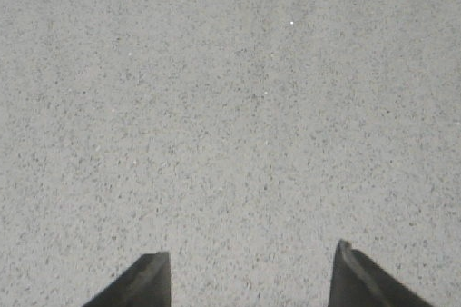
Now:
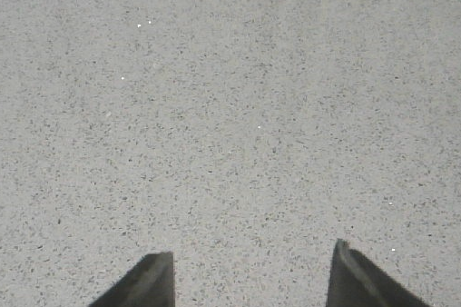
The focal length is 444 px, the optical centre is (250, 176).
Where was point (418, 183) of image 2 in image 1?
[409, 223]
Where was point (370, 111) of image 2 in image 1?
[362, 146]
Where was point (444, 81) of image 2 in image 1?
[435, 115]
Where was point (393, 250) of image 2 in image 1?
hidden
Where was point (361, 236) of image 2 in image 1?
hidden
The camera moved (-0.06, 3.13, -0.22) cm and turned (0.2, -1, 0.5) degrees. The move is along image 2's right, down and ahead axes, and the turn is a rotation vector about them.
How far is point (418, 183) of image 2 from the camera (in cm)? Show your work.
In image 1: (409, 223)
Lens distortion: small
With the camera's turn undone = (409, 223) rotated by (-0.2, 1, -0.5) degrees = (418, 223)
Parallax in y = 223 - 183 = 40 px
Pixels from centre = 223 - 176 = 47 px
Depth = (focal length * move down - pixels from centre * move ahead) / parallax = (444 * 3.13 - 47 * (-0.22)) / 40 = (1389.72 - (-10.34)) / 40 = 1400.06 / 40 = 35.0 cm
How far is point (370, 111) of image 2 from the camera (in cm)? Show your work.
In image 1: (362, 146)
Lens distortion: small
With the camera's turn undone = (362, 146) rotated by (-0.2, 1, -0.5) degrees = (370, 146)
Parallax in y = 146 - 111 = 35 px
Pixels from centre = 146 - 176 = -30 px
Depth = (focal length * move down - pixels from centre * move ahead) / parallax = (444 * 3.13 - (-30) * (-0.22)) / 35 = (1389.72 - 6.6) / 35 = 1383.12 / 35 = 39.5 cm
